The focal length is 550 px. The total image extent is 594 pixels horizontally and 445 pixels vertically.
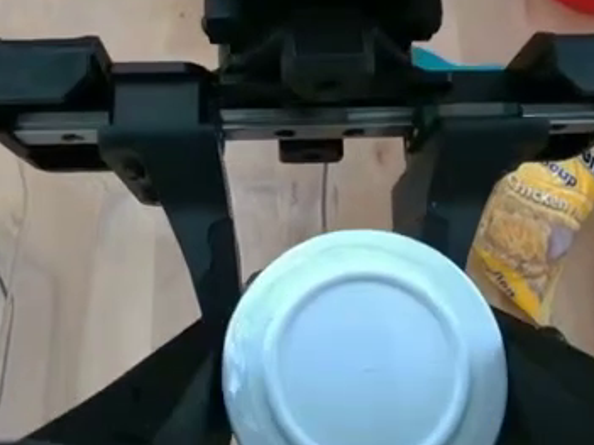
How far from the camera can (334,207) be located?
0.39m

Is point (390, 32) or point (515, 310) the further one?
point (515, 310)

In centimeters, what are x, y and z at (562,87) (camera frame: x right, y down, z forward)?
(6.8, -3.5, 14.0)

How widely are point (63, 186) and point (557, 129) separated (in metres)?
0.34

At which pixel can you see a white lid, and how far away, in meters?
(363, 361), 0.083 meters

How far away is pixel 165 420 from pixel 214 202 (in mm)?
81

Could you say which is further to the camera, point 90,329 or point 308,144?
point 90,329

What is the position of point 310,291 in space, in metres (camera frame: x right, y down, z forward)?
(0.002, 0.011, 0.085)

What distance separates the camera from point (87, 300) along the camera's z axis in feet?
1.20

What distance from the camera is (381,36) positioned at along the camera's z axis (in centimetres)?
14.5

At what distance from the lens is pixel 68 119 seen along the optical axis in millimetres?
142

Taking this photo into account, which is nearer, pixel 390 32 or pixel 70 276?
pixel 390 32

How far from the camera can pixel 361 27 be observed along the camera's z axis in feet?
0.47

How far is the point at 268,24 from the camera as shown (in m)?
0.14

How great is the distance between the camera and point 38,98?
0.13 metres

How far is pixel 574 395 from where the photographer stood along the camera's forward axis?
0.221 ft

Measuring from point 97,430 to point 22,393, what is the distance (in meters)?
0.33
